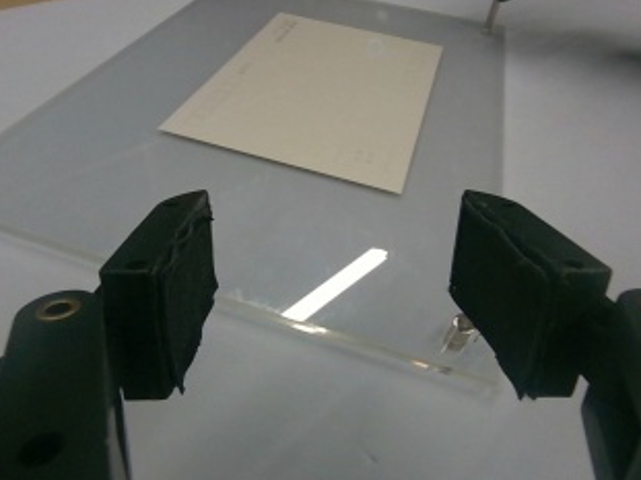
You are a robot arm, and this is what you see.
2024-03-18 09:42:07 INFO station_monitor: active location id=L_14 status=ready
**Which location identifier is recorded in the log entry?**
L_14

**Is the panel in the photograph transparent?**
Yes, the panel is transparent.

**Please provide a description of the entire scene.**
A clear, flat panel with a beige rectangular sheet lying on it stands over a pale surface. Two dark gripper fingers extend into the view from the left and right, and a bright strip of reflected light appears on the panel between them.

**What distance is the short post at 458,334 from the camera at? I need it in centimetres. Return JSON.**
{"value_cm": 16.5}

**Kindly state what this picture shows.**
The picture shows the dark fingers of a gripper in front of a see-through panel on which a flat, beige rectangular piece rests.

